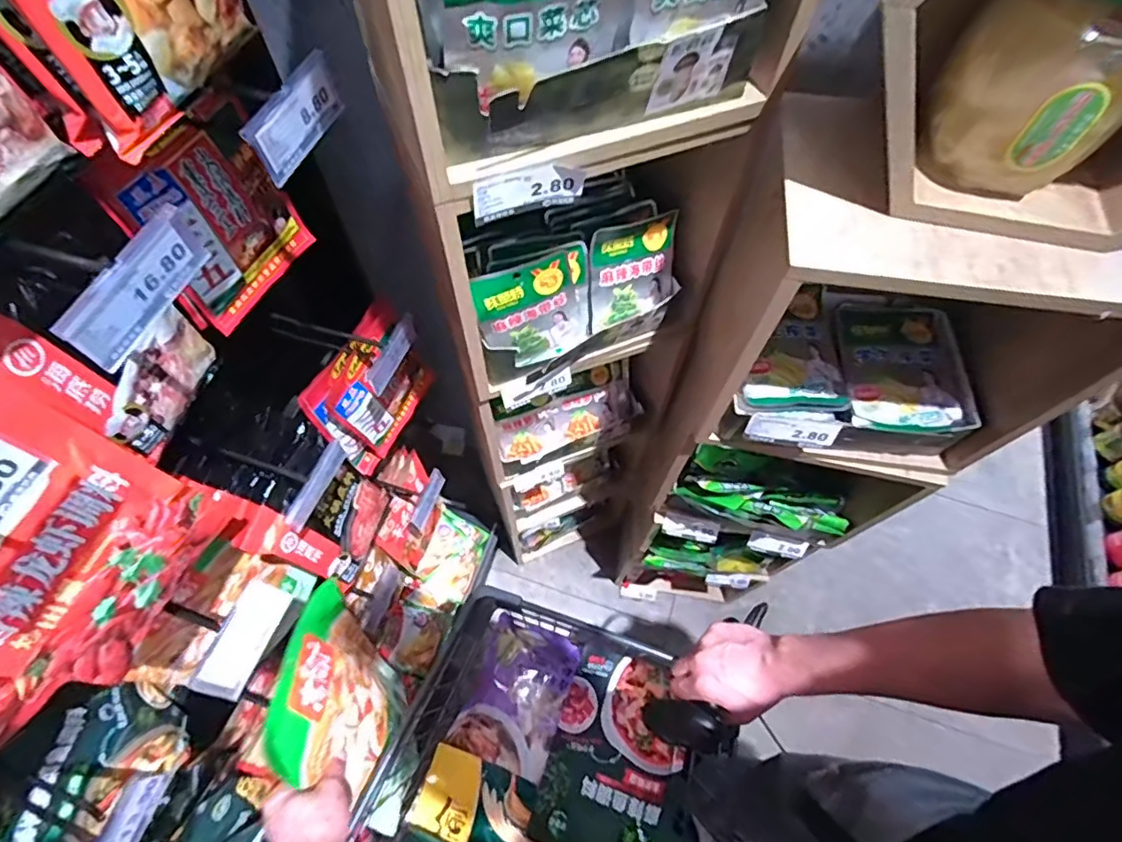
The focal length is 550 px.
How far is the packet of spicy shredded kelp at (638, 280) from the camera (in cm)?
63.0
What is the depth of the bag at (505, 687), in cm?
83.8
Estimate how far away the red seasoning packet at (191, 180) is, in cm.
54.7
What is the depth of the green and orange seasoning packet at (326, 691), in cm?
64.1
